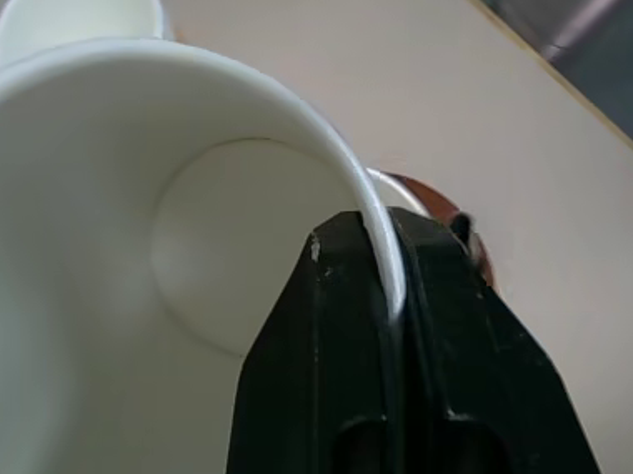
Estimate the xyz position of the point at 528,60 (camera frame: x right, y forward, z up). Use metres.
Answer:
(0.091, 0.276, 0.076)

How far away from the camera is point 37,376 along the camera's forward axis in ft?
0.36

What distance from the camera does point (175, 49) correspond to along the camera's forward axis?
72 mm

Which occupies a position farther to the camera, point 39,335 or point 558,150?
point 558,150

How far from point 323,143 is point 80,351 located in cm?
7.3

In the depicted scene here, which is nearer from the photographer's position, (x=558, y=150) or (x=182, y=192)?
(x=182, y=192)

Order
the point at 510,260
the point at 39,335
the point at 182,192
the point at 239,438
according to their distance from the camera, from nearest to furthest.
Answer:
the point at 239,438
the point at 39,335
the point at 182,192
the point at 510,260

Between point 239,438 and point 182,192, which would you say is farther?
point 182,192

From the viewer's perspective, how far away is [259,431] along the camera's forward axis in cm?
6.1

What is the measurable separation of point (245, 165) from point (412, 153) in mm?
158

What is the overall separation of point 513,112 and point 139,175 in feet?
0.63

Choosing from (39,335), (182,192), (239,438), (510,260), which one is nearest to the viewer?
(239,438)

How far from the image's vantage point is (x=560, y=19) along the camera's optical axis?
1.504ft

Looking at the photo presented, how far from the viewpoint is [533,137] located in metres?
0.27

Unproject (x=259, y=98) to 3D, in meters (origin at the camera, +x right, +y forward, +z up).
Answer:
(-0.007, 0.077, 0.017)

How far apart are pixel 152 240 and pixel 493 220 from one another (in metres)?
0.17

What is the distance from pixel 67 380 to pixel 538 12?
447 mm

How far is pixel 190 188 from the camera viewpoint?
0.464 feet

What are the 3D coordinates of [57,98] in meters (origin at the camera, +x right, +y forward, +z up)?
(-0.032, 0.079, 0.017)

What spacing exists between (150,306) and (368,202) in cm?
8.7

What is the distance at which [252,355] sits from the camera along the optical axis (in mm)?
66

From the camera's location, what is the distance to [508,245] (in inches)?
10.60

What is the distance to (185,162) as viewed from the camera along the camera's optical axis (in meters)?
0.14
